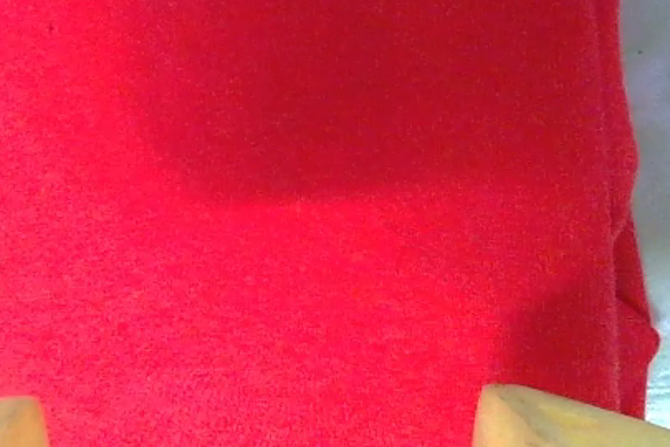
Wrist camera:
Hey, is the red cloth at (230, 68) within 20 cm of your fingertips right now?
yes
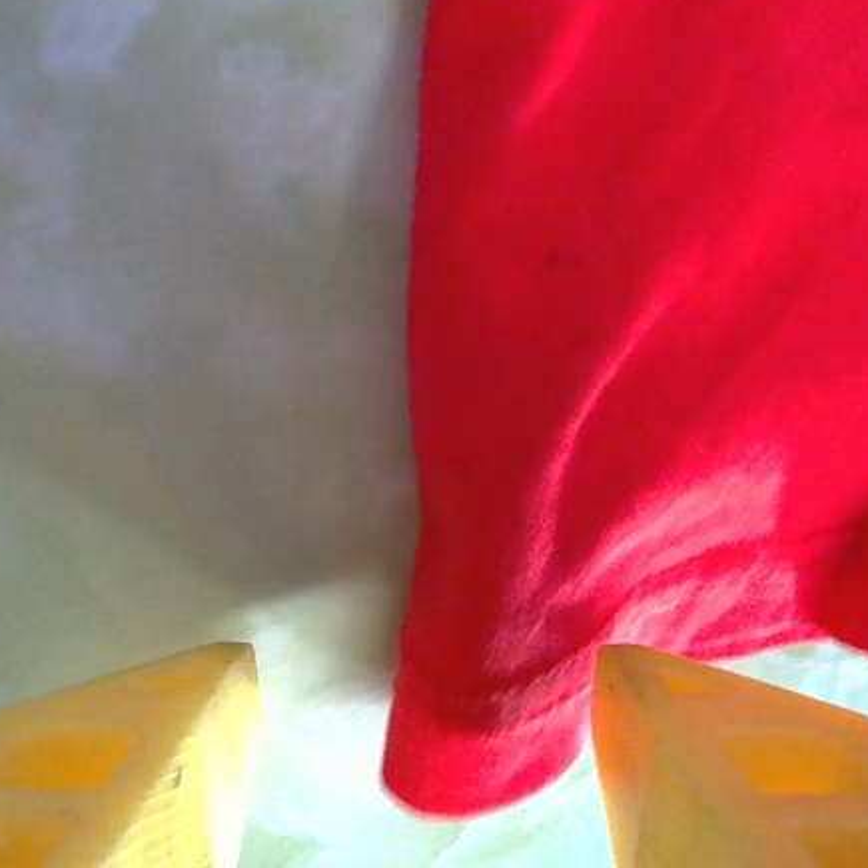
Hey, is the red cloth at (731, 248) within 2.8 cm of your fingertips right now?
no
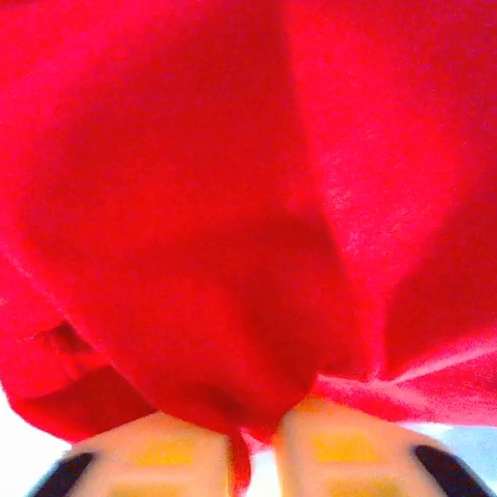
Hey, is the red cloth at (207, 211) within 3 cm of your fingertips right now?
no
